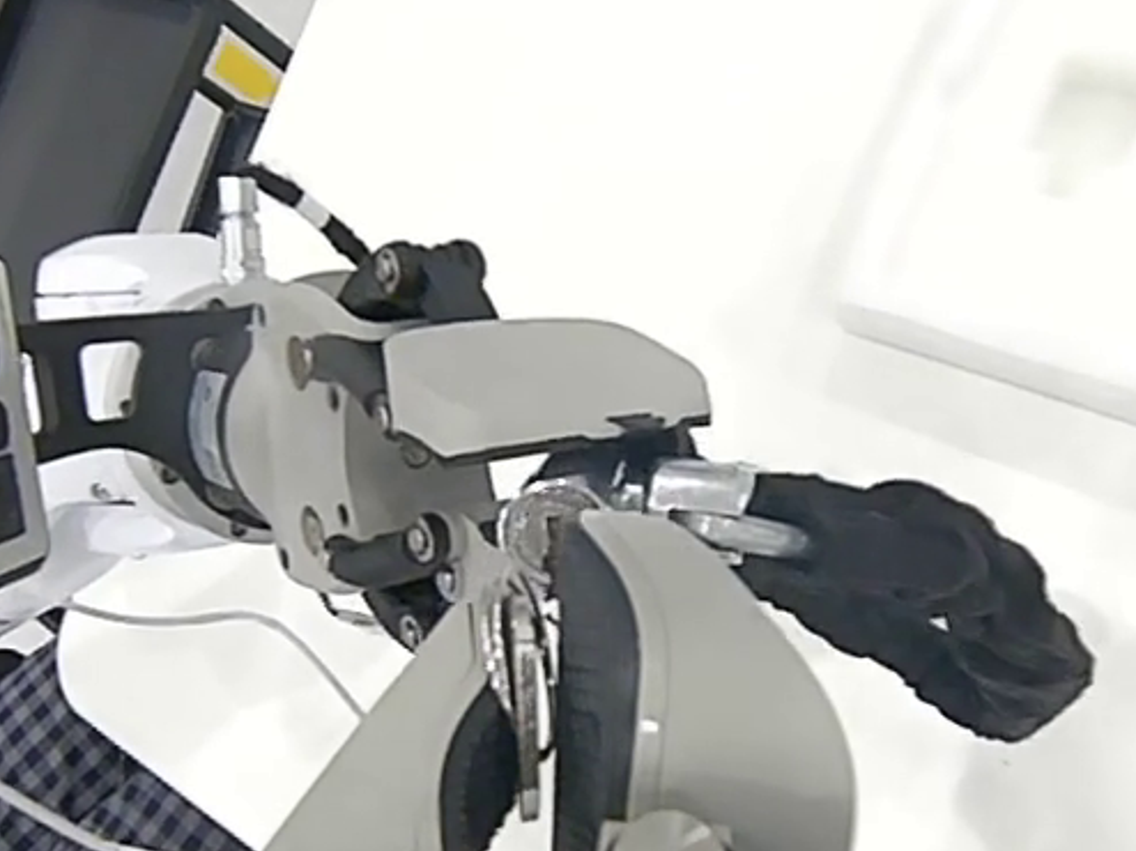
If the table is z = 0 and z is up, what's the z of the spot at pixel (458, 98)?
~0.0 inches
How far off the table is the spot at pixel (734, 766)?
~15.3 inches
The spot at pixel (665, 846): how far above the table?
~15.7 inches
